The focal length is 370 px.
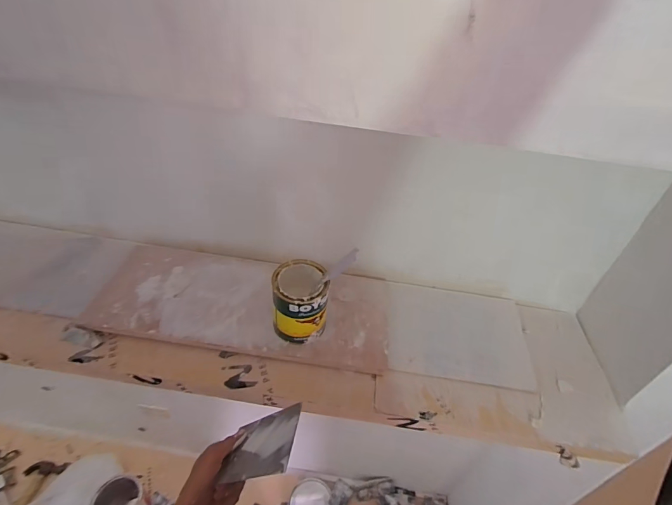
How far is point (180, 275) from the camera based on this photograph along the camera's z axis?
83.2cm

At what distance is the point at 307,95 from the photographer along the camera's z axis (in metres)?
0.41

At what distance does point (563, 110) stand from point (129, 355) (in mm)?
798

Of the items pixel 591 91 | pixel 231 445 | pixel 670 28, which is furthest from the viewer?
pixel 231 445

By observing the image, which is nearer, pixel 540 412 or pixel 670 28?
pixel 670 28

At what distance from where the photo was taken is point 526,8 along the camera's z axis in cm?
33.9

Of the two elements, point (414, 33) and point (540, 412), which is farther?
point (540, 412)

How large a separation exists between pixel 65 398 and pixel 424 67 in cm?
174.1

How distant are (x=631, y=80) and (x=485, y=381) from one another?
557 millimetres

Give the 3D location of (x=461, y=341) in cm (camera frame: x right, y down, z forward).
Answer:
(27.1, 19.3, 79.6)

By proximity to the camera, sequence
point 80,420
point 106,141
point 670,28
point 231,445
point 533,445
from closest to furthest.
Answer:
point 670,28, point 231,445, point 533,445, point 106,141, point 80,420

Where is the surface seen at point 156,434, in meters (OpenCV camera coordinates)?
(-0.747, 0.758, 1.534)

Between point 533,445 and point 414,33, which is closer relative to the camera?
point 414,33

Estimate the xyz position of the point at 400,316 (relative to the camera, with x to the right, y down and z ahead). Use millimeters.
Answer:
(144, 141, 814)

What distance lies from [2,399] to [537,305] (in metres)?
1.89

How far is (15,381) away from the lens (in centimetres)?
137.4

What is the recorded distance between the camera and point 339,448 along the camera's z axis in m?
1.69

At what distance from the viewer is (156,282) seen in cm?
80.8

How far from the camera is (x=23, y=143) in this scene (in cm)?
98.7

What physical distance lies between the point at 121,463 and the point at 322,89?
180.7 centimetres

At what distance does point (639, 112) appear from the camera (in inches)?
14.44

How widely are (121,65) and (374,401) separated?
25.24 inches

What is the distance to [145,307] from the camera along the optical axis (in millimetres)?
771
